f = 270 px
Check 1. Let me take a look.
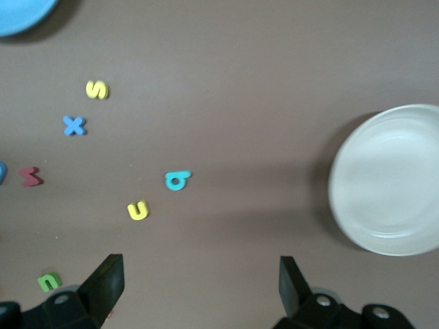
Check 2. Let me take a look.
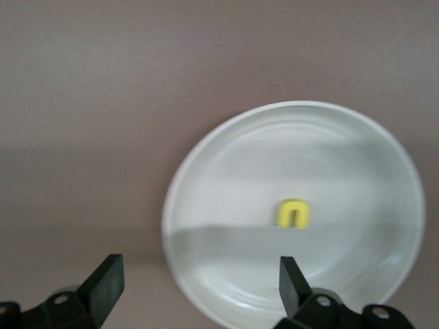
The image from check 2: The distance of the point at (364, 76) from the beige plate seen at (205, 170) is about 143 mm.
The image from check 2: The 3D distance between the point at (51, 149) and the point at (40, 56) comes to 73 mm.
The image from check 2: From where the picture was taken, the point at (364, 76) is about 203 mm away.
